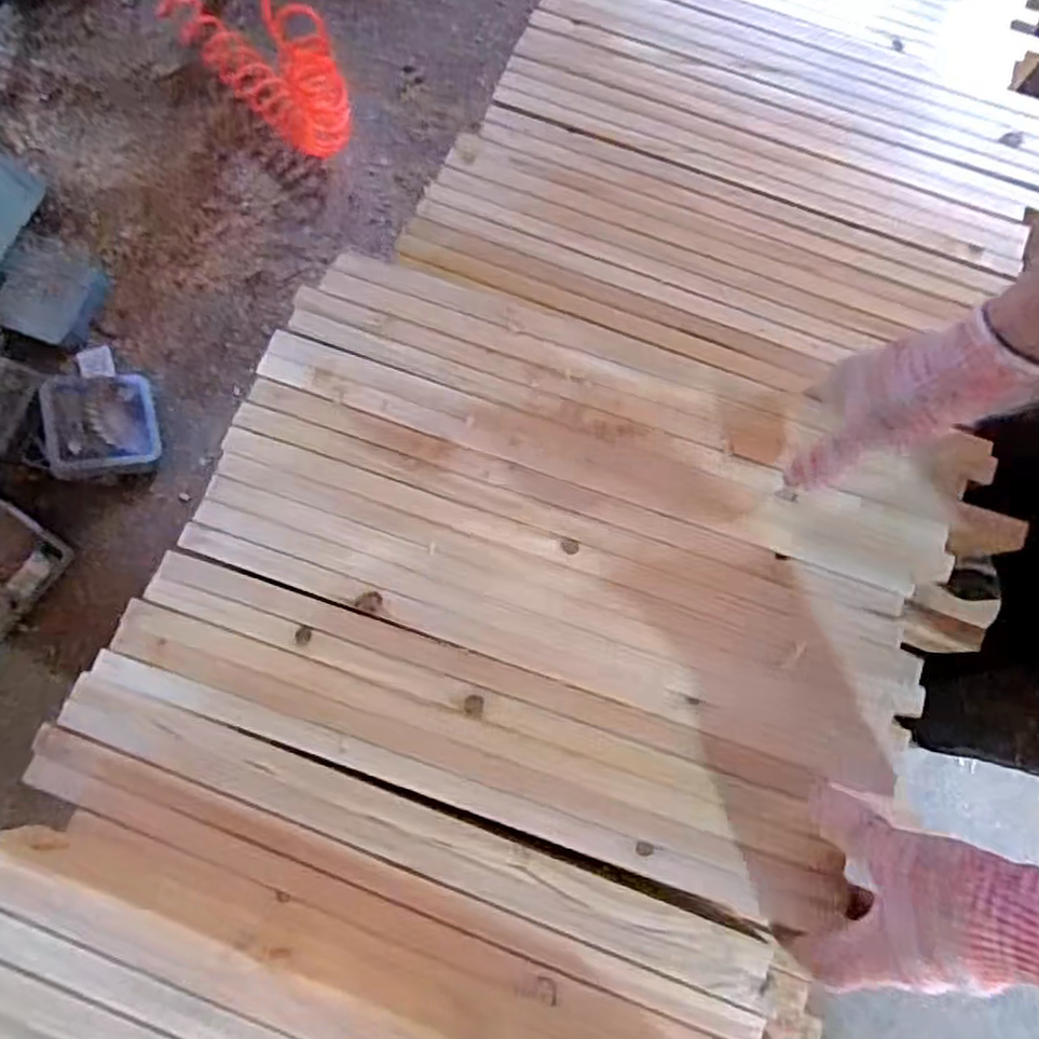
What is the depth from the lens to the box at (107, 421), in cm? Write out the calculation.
Edges: (40, 428), (160, 428)
Actual size across the view ≈ 19.4 cm
Size in pixels = 160 - 40 = 120 px
Focal length ≈ 750 px
Distance from the camera = focal length · actual size / size in pixels = 750 · 19.4 / 120 = 121.2 cm
